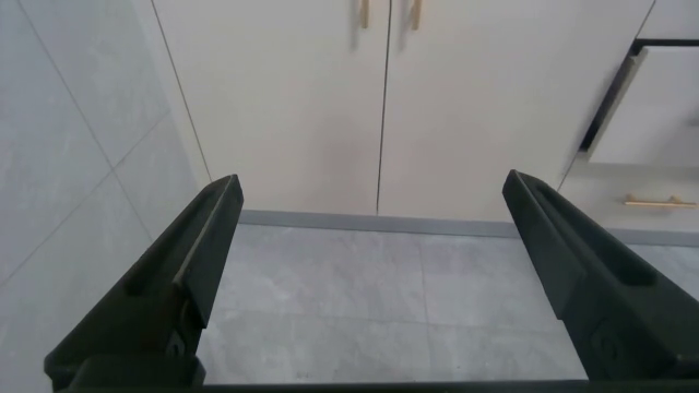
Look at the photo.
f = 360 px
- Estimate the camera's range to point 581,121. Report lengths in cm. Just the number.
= 67.4
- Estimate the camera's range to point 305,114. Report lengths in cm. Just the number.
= 70.7
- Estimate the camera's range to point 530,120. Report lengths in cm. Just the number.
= 68.2
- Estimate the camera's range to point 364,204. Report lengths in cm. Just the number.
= 87.0
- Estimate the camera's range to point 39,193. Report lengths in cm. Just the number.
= 44.4
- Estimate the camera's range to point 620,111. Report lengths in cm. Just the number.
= 65.7
